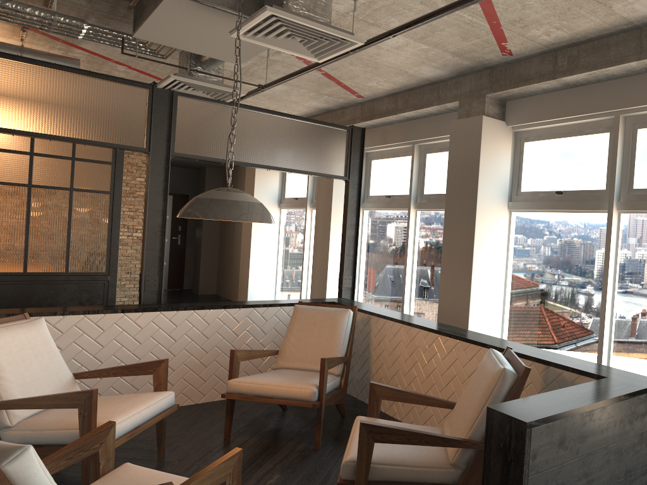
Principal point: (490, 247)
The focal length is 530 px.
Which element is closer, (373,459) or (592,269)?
(373,459)

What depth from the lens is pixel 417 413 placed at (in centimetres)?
418

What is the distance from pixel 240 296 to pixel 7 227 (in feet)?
14.2

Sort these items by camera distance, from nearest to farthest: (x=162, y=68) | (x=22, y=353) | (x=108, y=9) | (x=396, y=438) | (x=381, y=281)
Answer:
1. (x=396, y=438)
2. (x=22, y=353)
3. (x=108, y=9)
4. (x=162, y=68)
5. (x=381, y=281)

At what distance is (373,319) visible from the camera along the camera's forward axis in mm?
4702

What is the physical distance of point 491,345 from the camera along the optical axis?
11.8 feet

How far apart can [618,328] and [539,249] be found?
108 cm

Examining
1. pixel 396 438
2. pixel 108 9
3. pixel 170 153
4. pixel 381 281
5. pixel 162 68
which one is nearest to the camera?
pixel 396 438

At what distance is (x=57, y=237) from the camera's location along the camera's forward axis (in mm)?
5139

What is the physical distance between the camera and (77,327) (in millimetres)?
3848

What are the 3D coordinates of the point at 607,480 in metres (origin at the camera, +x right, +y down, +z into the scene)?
(0.57, 1.13, 2.54)

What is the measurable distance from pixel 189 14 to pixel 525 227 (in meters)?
3.09

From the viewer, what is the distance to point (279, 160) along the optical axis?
5.54 m

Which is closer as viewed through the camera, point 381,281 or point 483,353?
point 483,353

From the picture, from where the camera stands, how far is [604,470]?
2519mm

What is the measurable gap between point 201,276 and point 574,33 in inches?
389

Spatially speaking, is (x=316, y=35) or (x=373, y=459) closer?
(x=373, y=459)

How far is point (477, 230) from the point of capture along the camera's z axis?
4824 mm

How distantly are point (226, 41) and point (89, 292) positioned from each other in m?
3.27

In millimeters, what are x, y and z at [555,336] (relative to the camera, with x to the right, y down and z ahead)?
(584, 793, 4710)

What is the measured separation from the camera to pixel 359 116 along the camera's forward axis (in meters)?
6.50

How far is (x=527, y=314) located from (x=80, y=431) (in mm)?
3349

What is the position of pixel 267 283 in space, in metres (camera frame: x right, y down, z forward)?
(-3.84, 0.61, 9.06)
